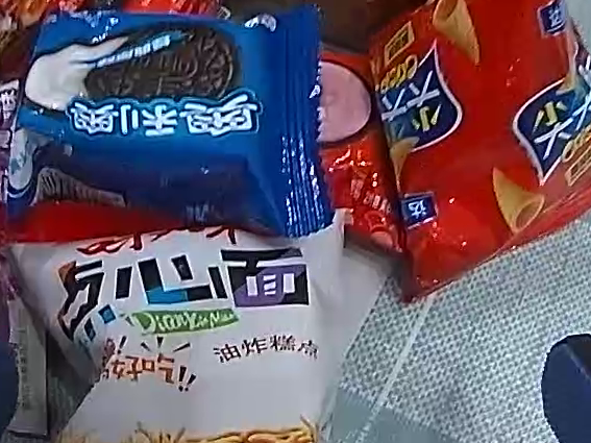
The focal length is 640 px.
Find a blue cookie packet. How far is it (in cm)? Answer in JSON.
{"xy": [177, 116], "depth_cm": 13.8}
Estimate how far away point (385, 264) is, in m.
0.18
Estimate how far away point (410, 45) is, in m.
0.17
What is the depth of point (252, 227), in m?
0.15
